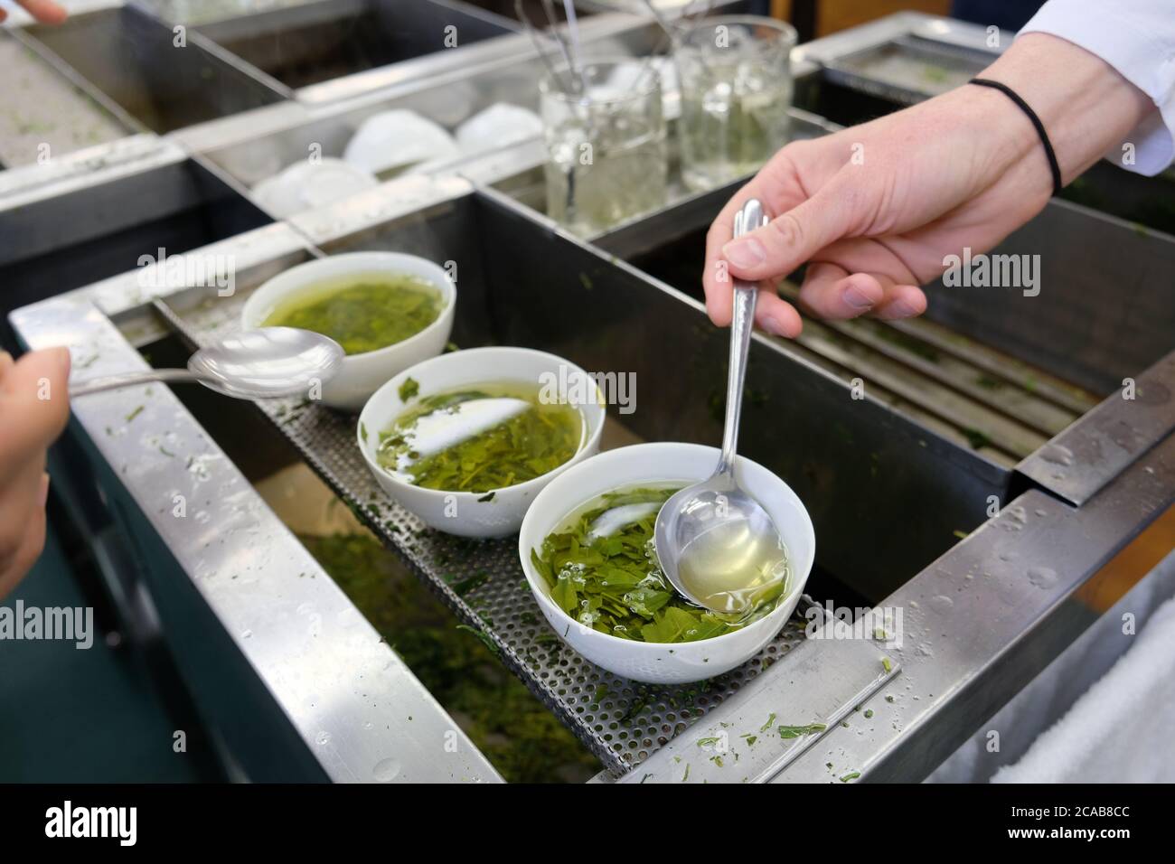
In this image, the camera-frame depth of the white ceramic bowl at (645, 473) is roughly 0.727 metres.
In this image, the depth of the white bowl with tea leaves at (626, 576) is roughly 0.675 metres.
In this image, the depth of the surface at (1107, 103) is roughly 0.853 metres.
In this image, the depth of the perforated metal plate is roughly 0.710 metres.
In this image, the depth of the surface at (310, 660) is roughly 0.664 metres.
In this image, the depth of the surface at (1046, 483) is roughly 0.722 metres.
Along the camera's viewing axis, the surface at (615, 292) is 0.923 metres out.
